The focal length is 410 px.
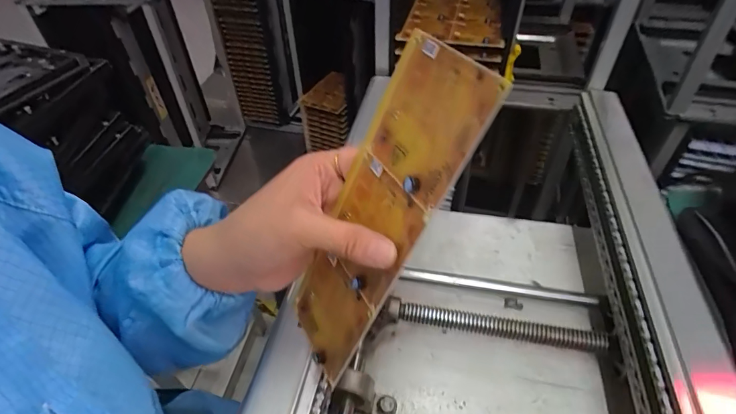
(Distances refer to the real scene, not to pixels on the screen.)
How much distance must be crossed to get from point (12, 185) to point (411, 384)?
1.129ft

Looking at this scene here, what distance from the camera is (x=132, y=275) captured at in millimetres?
249

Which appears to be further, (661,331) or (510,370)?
(510,370)

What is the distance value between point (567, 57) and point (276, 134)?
94.1 centimetres

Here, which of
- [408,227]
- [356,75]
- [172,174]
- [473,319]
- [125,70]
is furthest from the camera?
[356,75]

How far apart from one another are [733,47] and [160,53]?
1.10 m

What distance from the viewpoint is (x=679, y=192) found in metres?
0.38

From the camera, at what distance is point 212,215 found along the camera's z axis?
0.28 meters

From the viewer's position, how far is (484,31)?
534mm

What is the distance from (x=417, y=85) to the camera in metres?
0.22

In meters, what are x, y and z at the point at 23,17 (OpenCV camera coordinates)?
(-0.727, -0.399, 0.866)

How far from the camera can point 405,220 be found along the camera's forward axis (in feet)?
0.72

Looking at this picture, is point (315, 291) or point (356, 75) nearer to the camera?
point (315, 291)

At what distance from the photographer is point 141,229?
0.26 m

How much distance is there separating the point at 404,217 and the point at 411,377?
0.24m

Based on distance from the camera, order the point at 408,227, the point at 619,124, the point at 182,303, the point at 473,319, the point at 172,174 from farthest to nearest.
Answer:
the point at 172,174 > the point at 619,124 > the point at 473,319 > the point at 182,303 > the point at 408,227

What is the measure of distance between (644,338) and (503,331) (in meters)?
0.12

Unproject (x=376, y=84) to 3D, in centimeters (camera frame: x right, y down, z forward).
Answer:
(1.2, -17.2, 57.6)

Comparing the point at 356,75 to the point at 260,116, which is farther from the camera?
the point at 260,116

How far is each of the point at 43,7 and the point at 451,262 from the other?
40.18 inches

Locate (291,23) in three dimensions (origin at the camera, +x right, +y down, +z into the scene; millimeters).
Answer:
(-208, -502, 1123)

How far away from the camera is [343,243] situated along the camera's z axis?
22.7cm

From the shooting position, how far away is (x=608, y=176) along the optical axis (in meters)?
0.41
